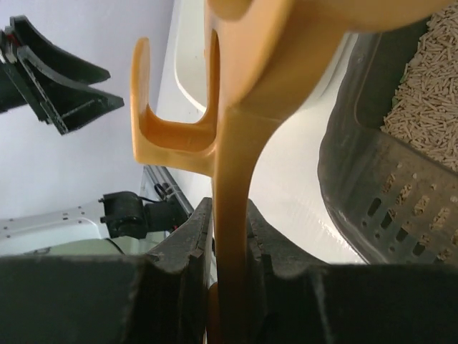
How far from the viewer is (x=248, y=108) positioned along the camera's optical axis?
6.9 centimetres

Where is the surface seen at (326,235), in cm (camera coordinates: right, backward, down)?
(9.3, -27.5, 6.3)

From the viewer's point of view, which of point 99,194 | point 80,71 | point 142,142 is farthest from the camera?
point 99,194

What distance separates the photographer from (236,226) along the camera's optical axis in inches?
3.46

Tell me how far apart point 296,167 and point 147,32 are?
1.974ft

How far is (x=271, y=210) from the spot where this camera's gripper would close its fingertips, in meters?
0.21

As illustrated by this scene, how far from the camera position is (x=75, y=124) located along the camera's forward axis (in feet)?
1.14

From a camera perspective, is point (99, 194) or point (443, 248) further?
point (99, 194)

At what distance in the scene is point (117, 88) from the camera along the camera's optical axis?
2.432 ft

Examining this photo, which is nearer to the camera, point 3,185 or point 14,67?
point 14,67

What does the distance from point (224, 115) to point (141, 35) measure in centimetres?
74.9

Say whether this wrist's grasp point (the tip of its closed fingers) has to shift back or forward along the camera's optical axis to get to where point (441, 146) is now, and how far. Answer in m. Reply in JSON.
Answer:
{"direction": "forward", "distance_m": 0.022}

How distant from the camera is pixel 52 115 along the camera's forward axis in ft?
1.07

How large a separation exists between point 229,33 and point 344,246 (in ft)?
0.77

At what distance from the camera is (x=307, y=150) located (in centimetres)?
29.7

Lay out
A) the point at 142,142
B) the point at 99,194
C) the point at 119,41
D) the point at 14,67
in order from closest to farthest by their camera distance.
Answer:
the point at 142,142 < the point at 14,67 < the point at 119,41 < the point at 99,194

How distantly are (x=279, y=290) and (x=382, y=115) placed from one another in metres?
0.19

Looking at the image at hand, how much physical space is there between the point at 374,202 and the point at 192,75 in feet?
1.13

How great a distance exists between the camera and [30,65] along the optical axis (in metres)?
0.29

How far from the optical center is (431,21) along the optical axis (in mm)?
176

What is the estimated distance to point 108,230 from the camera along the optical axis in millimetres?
526

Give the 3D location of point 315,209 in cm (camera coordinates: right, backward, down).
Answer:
(8.6, -28.8, 3.9)

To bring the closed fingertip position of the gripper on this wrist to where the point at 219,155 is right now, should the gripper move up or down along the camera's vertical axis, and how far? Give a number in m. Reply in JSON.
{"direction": "up", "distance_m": 0.021}

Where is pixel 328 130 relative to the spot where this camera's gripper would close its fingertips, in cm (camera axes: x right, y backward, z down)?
(6.3, -2.6, -4.3)

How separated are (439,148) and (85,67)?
438 millimetres

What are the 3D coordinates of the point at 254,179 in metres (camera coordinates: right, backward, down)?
(0.031, -0.380, 0.010)

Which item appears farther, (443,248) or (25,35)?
(25,35)
